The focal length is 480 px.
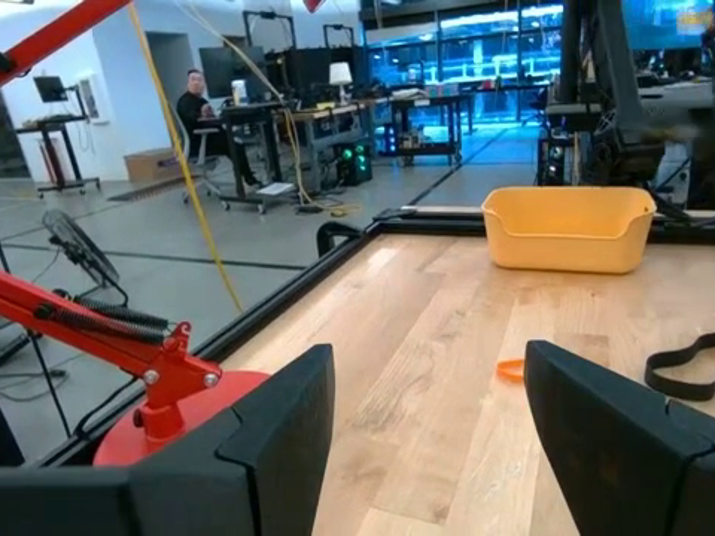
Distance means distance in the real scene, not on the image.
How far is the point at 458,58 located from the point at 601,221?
15.095 feet

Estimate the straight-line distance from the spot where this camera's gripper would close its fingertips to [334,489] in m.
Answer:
0.236

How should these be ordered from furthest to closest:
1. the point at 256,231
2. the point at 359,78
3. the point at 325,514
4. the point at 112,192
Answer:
the point at 112,192 > the point at 359,78 > the point at 256,231 > the point at 325,514

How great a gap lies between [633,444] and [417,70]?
206.50 inches

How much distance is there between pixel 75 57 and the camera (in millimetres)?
5077

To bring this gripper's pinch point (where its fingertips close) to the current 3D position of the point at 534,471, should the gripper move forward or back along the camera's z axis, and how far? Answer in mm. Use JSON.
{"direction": "forward", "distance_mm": 192}

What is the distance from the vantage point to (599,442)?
7.4 centimetres

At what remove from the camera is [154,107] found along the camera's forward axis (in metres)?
5.571

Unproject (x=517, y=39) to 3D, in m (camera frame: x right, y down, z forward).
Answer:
(1.531, -2.182, 4.527)

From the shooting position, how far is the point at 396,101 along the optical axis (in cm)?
482.8

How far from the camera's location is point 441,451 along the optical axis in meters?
0.328

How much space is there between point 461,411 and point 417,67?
5011 mm

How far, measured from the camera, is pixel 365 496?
30.0cm

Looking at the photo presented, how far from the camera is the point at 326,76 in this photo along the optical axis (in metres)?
4.561

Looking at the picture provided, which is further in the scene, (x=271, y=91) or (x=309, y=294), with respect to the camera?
(x=271, y=91)

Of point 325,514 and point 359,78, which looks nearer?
point 325,514

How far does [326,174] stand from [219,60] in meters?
1.414

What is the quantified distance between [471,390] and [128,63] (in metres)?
6.037

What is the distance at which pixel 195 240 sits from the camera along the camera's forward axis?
3.933 meters

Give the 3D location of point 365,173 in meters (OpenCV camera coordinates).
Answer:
(0.091, -0.964, 4.942)

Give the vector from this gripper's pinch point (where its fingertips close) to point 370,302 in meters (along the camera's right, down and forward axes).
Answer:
(0.000, 0.021, 0.458)

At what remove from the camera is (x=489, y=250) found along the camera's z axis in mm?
690

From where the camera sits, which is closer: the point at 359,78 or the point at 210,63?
the point at 210,63

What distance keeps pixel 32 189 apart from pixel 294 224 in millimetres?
3179

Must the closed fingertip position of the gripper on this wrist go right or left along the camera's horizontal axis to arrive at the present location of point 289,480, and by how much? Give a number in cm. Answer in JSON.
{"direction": "left", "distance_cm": 2.6}

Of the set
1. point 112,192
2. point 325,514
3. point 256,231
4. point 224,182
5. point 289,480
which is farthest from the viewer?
point 112,192

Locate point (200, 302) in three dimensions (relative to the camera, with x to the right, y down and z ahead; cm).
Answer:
(-87.4, 19.6, 274.3)
